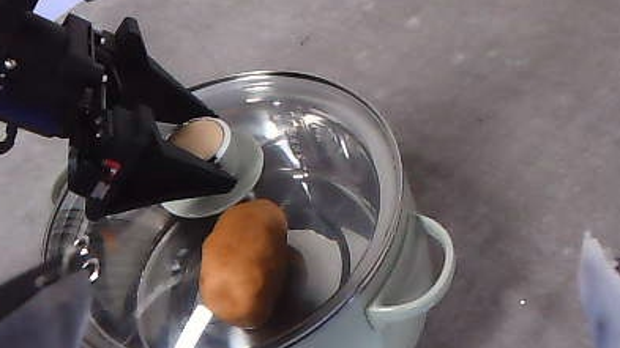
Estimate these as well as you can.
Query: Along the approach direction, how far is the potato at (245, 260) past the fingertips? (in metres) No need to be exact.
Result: Roughly 0.29 m.
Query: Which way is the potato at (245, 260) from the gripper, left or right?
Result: Hmm, left.
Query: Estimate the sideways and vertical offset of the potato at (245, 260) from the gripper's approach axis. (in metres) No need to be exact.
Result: Move the gripper 0.06 m left and 0.18 m down.
